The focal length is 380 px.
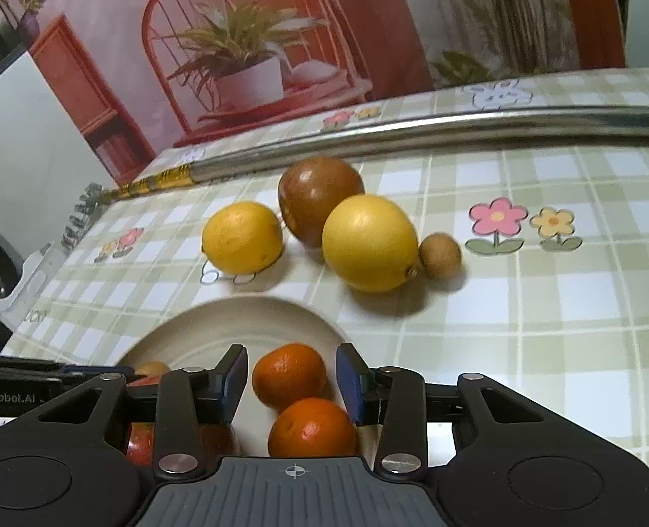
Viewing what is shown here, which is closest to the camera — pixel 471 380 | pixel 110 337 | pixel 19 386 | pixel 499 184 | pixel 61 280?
pixel 471 380

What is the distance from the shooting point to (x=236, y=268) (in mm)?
277

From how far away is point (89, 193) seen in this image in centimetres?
64.1

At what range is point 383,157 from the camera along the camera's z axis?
353mm

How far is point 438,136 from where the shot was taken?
31.6 centimetres

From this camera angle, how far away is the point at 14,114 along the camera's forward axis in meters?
0.99

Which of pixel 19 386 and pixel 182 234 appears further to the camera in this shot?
pixel 182 234

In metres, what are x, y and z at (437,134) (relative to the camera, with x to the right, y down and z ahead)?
(0.102, -0.114, 0.315)

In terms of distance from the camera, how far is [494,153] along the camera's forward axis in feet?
0.97

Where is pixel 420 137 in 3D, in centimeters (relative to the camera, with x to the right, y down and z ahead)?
(8.8, -11.4, 32.4)

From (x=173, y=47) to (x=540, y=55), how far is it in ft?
2.29

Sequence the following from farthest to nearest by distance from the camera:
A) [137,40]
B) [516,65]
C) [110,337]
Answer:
[137,40]
[516,65]
[110,337]

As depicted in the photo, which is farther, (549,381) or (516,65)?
(516,65)

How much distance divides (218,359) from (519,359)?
18.2 cm

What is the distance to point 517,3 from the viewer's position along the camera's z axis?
1.504 ft

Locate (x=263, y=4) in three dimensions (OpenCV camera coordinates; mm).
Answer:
(-100, -462, 558)

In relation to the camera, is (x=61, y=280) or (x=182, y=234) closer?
(x=182, y=234)

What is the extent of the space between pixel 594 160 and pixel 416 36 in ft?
1.47

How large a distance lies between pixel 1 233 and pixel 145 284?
143.7 cm

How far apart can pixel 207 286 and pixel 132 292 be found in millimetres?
104

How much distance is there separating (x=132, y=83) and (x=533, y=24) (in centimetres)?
82.1

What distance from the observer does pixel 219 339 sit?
24.7cm

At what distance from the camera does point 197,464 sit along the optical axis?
0.06 m
